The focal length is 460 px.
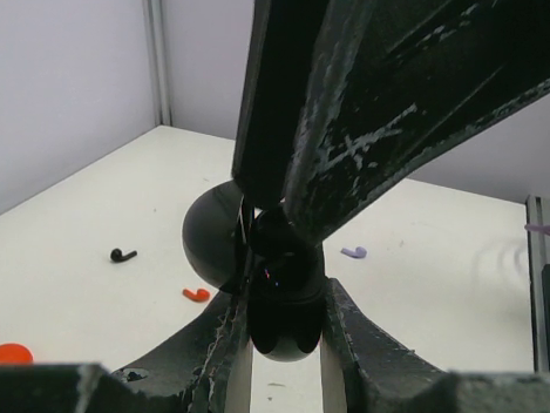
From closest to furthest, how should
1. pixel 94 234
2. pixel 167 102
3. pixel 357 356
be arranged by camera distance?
pixel 357 356, pixel 94 234, pixel 167 102

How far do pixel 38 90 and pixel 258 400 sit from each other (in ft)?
1.853

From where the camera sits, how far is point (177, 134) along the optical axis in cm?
92.8

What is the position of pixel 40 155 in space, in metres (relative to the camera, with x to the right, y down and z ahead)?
(-0.365, -0.079, 0.728)

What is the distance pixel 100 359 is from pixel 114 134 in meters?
0.528

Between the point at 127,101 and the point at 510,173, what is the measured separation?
0.704 m

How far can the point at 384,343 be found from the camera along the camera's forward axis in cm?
8.9

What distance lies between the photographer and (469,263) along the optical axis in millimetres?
599

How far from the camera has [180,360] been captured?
80mm

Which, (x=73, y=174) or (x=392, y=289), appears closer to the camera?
(x=392, y=289)

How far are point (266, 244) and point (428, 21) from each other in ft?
0.207

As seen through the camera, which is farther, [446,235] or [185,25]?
[185,25]

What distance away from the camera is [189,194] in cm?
72.5

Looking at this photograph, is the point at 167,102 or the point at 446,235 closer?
the point at 446,235

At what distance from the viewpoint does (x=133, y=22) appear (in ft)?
2.796

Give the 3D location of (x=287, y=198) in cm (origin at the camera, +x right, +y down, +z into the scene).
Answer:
(0.3, -0.1, 9.4)

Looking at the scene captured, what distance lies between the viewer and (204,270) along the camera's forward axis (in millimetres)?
116

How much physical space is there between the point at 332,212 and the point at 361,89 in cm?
2.5

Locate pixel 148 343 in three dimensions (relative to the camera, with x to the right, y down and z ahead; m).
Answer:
(-0.129, 0.140, 0.465)

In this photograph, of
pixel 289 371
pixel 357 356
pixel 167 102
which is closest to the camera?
pixel 357 356

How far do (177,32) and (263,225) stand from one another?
865 millimetres

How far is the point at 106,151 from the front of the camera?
2.826ft

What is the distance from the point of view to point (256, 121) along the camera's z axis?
100 mm
